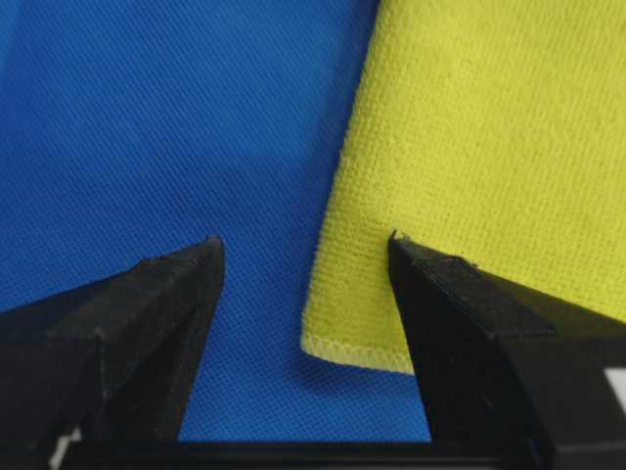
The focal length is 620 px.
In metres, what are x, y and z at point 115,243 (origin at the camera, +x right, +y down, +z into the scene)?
(-0.047, 0.003, 0.158)

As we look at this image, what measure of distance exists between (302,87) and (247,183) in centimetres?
2.9

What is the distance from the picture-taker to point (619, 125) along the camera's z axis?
16.0 centimetres

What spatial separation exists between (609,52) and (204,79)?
10.5cm

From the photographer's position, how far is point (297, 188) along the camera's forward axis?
0.159 meters

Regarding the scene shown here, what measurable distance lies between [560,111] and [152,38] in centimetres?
10.8

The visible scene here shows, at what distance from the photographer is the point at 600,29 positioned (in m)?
0.160

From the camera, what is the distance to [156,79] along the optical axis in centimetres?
16.1

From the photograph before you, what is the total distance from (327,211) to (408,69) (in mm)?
40

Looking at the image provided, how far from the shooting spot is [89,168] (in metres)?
0.159

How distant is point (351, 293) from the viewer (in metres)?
0.153

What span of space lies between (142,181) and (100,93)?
26mm

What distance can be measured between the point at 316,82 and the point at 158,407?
0.291 feet

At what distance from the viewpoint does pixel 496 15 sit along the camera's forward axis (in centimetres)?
15.8

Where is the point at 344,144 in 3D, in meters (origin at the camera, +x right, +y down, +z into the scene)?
(0.011, -0.022, 0.157)

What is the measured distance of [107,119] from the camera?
16.0 centimetres

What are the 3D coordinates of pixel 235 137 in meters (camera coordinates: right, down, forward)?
(-0.017, -0.024, 0.160)

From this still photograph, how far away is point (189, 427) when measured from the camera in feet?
0.508
